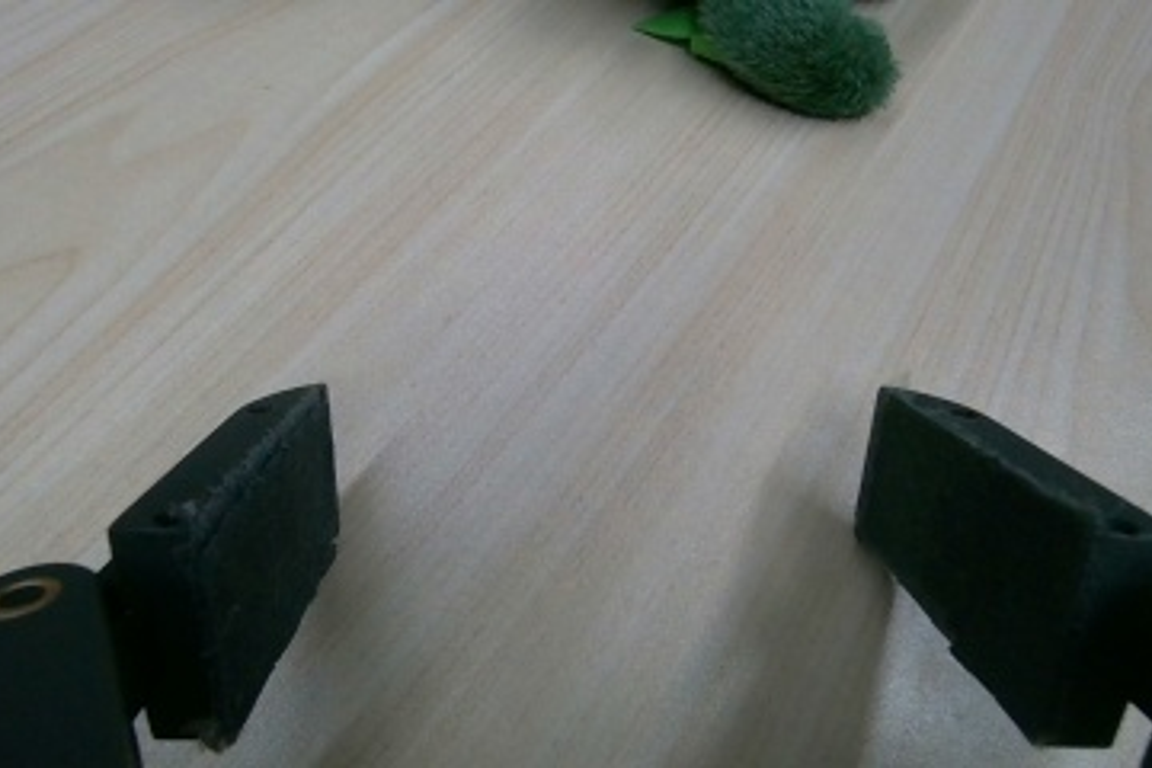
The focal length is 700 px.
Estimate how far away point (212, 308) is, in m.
0.123
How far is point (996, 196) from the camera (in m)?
0.136
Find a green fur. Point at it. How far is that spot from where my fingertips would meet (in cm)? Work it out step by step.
Where the fingertips would meet: pixel (596, 430), depth ≈ 11.4 cm
Green fur: pixel (804, 49), depth ≈ 13.4 cm
Ahead = object depth - fingertip depth = 13.4 - 11.4 = 2.0 cm
Right of the fingertips ≈ 4.2 cm
Down from the fingertips ≈ -7.3 cm
Total distance = sqrt(ahead^2 + right^2 + down^2) = sqrt(2.0^2 + 4.2^2 + (-7.3)^2) = 8.7 cm
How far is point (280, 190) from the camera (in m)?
0.136
